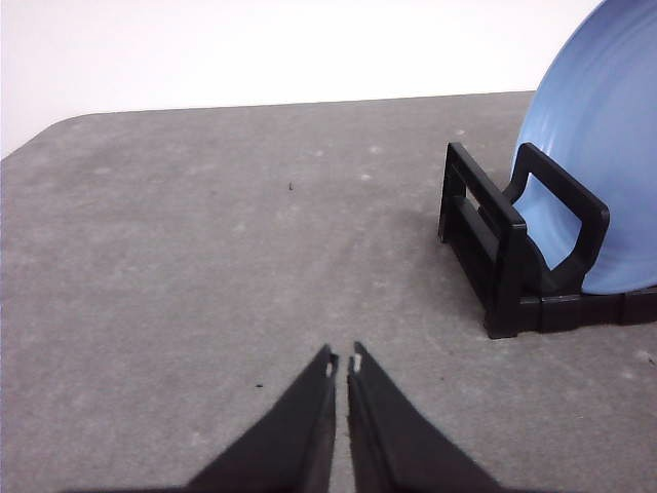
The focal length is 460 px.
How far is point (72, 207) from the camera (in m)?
0.439
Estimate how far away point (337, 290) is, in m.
0.324
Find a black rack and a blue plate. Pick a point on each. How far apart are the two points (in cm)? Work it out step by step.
Black rack: at (524, 295), depth ≈ 28.1 cm
Blue plate: at (591, 115), depth ≈ 33.2 cm
Gap across the image ≈ 13.9 cm
Depth gap = 33.2 - 28.1 = 5.1 cm
Total distance = sqrt(gap across the image^2 + depth gap^2) = sqrt(13.9^2 + 5.1^2) = 14.8 cm
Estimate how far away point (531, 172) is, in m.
0.323
